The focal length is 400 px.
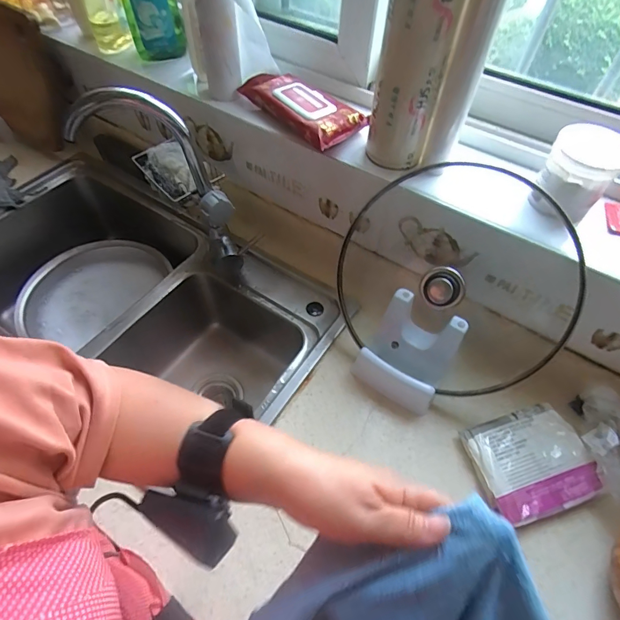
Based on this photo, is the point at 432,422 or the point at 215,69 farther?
the point at 215,69

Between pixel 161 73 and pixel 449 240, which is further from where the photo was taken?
pixel 161 73

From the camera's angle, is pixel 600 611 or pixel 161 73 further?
pixel 161 73

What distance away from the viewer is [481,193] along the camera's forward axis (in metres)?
0.583

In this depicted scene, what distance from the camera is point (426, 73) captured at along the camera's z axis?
48.4 cm

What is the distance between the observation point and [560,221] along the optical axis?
52.8 cm

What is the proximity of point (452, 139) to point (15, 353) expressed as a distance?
1.846ft

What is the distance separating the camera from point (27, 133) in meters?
0.954

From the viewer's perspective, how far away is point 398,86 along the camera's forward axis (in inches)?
19.65

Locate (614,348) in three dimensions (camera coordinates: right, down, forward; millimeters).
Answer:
(420, 53, 552)

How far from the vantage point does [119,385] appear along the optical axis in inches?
12.48

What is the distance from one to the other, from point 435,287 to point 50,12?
1039mm

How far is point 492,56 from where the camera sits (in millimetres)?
643

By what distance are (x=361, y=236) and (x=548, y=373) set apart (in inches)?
14.39

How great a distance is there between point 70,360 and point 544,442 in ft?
1.951

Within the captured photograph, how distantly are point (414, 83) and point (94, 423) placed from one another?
0.504m

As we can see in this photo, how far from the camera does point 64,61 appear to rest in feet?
2.641

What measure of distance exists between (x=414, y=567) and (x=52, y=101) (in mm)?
1090

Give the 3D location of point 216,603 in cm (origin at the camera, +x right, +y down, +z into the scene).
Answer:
(-10.9, 34.3, 46.8)

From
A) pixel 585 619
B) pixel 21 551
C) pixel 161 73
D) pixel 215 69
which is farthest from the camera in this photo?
pixel 161 73

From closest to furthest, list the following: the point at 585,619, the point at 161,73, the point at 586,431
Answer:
the point at 585,619 → the point at 586,431 → the point at 161,73

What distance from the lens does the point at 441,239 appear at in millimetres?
597

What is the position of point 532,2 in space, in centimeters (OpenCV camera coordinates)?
(33.5, -46.2, 60.2)
